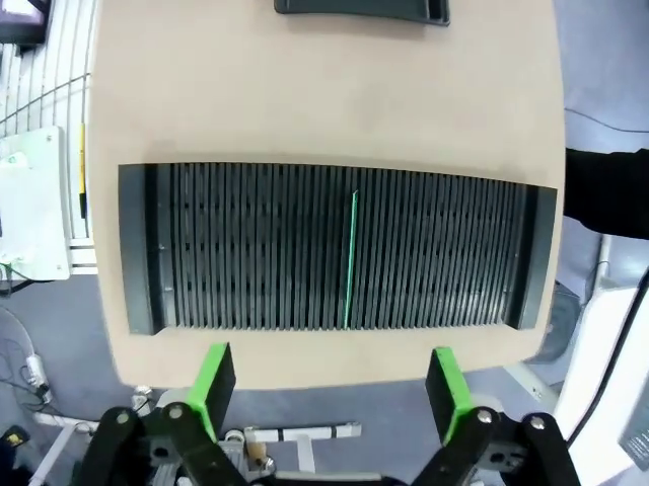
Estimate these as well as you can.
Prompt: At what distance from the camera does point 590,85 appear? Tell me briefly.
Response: Seen from the camera, point 590,85 lies at a depth of 126.0 centimetres.

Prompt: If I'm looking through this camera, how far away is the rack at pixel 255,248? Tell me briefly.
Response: The rack at pixel 255,248 is at a depth of 36.5 centimetres.

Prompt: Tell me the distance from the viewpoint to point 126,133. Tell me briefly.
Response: From the viewpoint of this photo, point 126,133 is 34.2 centimetres away.

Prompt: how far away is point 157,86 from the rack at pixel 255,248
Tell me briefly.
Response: Measured point to point, the rack at pixel 255,248 and point 157,86 are 21.0 centimetres apart.

